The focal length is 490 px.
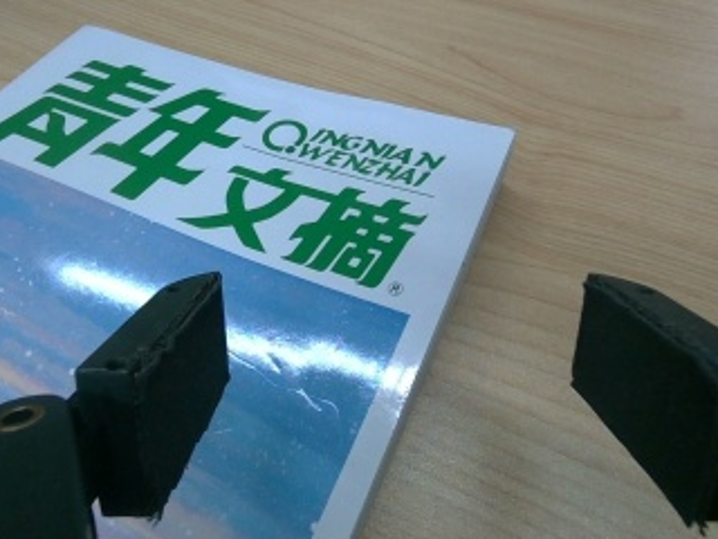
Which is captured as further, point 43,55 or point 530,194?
point 43,55

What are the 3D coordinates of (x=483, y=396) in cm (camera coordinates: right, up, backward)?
(3.5, -3.5, -13.5)

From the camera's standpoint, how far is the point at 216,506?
0.104 meters

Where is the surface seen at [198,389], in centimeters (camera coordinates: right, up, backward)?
(-2.7, -2.0, -8.2)

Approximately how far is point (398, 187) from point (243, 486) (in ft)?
0.299

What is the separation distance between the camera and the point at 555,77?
0.205m

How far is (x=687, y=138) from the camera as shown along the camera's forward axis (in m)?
0.185

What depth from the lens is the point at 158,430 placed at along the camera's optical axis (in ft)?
0.224

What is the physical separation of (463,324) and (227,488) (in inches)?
3.11

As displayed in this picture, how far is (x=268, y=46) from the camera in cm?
22.1

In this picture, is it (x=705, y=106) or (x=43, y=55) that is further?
(x=43, y=55)

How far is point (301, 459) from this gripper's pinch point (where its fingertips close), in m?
0.040

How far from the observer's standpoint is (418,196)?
0.145 meters

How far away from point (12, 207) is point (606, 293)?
168 millimetres

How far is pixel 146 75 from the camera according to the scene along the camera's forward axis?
184 millimetres

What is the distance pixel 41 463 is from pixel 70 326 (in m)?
0.088

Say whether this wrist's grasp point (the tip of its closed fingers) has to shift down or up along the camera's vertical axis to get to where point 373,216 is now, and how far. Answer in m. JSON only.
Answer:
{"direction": "up", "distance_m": 0.024}

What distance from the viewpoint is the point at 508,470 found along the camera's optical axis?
125 millimetres

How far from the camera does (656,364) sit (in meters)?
0.073

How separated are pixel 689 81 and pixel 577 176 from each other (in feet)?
0.256

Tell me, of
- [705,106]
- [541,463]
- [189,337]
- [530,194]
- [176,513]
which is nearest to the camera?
[189,337]

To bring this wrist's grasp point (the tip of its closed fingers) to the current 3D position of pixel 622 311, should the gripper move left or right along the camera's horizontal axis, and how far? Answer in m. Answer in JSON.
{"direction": "right", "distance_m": 0.035}

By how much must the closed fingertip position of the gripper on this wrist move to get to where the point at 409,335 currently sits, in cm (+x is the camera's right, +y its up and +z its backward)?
(0.4, -0.8, -1.0)

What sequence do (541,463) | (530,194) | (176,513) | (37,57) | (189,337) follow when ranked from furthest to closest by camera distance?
(37,57)
(530,194)
(541,463)
(176,513)
(189,337)

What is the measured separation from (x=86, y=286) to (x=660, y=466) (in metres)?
0.139

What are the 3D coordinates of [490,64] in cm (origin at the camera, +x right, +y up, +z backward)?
(5.7, 8.9, -21.1)

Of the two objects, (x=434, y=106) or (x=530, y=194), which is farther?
(x=434, y=106)
